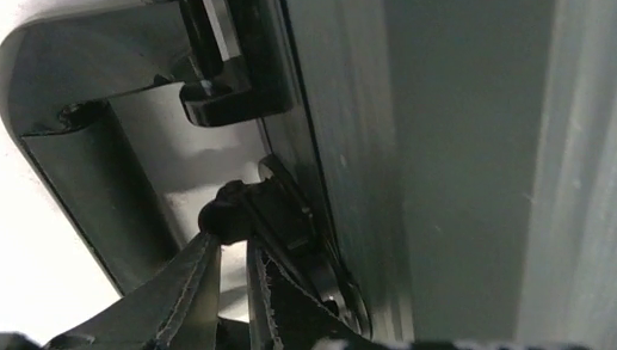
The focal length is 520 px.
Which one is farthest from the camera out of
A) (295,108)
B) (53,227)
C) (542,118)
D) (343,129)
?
(53,227)

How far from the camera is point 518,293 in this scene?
0.247 feet

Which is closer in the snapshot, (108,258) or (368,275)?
(368,275)

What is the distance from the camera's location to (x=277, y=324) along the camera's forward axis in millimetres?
82

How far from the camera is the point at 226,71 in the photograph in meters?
0.10

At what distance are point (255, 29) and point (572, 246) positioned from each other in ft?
0.20

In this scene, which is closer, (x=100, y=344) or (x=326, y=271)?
(x=100, y=344)

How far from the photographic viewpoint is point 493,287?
7.5 centimetres

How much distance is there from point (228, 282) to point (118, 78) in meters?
0.10

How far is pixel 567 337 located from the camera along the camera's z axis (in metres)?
0.09

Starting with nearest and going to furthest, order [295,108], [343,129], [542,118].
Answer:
1. [542,118]
2. [343,129]
3. [295,108]

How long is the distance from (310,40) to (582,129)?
37mm

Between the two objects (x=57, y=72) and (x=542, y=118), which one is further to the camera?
(x=57, y=72)

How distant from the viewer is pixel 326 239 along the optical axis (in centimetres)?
12.0

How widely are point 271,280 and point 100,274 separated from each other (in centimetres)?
8.9

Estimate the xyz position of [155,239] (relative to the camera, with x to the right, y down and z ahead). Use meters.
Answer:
(-0.044, 0.019, 0.145)

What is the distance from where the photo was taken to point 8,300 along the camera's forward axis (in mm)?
155

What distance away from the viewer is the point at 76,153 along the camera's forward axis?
11.8cm

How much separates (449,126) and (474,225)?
0.02 metres

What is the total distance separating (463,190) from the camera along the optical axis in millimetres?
64

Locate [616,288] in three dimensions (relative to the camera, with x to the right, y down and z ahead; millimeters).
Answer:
(47, 18, 84)

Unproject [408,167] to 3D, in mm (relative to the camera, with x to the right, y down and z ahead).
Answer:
(12, -1, 64)
